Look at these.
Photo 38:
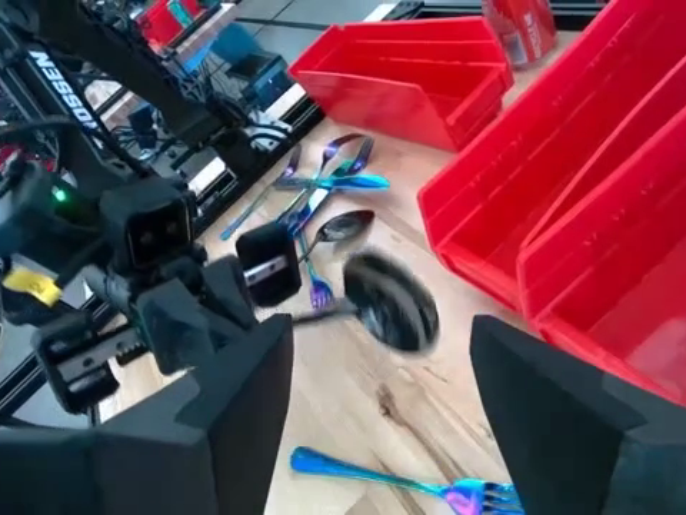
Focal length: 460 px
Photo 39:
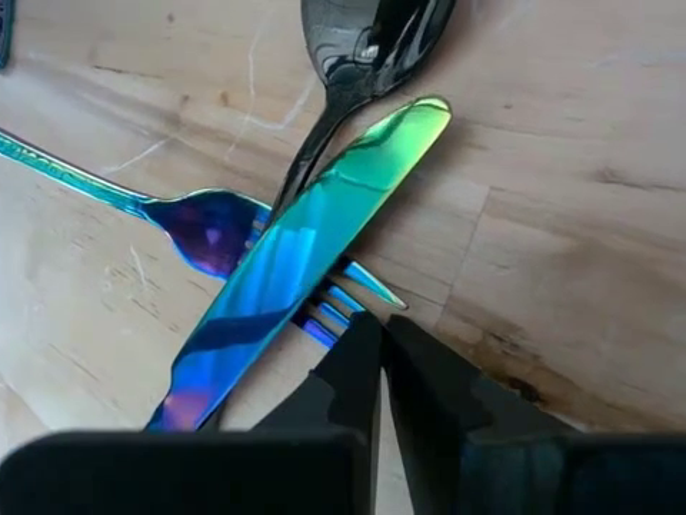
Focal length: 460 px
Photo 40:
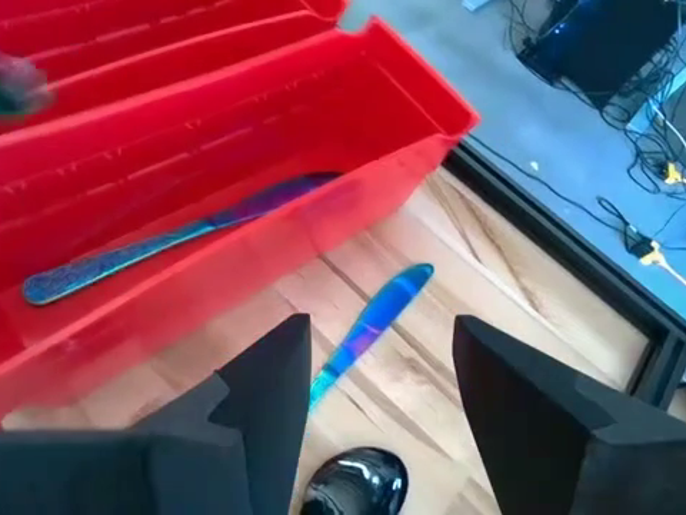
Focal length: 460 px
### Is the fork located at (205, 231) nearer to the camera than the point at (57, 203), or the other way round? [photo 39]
The fork located at (205, 231).

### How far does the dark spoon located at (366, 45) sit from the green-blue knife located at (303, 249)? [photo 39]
~5.3 cm.

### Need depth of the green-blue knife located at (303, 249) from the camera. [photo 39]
~11.0 cm.

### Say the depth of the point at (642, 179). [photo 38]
~27.3 cm.

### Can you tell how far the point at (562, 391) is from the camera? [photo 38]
~7.1 cm.

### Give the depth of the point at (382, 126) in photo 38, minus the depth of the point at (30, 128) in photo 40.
38.6 cm.

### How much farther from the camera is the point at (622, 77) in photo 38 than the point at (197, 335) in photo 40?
8.5 cm.

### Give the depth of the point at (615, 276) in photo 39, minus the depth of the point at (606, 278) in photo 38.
-21.8 cm.

